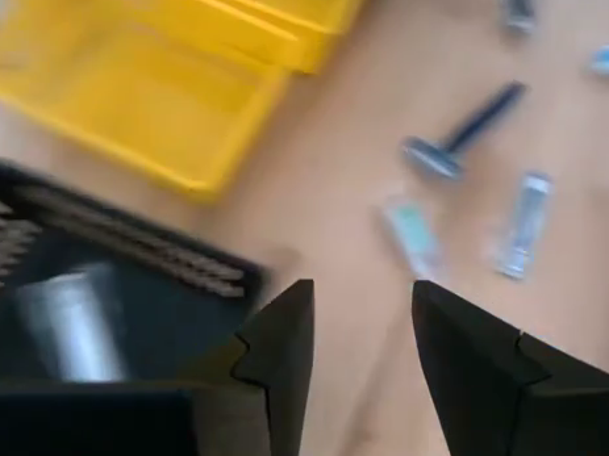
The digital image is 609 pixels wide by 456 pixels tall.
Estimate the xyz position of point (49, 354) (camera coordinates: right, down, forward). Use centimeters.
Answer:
(-13.5, 6.7, 23.1)

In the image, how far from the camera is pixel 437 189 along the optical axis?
0.288m

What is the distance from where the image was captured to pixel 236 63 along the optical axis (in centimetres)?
28.2

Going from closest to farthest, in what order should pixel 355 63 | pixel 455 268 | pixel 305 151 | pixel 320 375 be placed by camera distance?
pixel 320 375
pixel 455 268
pixel 305 151
pixel 355 63

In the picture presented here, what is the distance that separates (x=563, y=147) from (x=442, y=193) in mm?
110

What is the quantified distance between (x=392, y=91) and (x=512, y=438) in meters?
0.292

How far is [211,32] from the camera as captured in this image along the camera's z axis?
0.271 meters

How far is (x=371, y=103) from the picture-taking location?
0.310 m

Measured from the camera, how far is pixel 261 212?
0.895 ft

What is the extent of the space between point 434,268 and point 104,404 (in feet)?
0.830

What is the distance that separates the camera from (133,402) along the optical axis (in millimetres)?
35

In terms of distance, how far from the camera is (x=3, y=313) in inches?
9.29

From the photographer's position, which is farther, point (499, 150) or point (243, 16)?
point (499, 150)

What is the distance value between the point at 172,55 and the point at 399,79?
0.165 m

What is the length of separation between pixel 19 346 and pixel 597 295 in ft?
1.139

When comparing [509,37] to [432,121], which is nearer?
[432,121]

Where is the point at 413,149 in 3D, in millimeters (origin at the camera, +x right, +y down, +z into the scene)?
(77, -56, 296)

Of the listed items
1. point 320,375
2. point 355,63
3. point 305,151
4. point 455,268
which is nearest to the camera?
point 320,375

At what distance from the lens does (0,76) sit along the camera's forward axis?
24.9cm

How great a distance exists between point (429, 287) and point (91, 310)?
0.206 meters

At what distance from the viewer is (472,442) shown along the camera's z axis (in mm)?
71

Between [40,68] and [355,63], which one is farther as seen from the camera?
[355,63]

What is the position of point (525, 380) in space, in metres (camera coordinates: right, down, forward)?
(0.031, 0.021, 0.057)
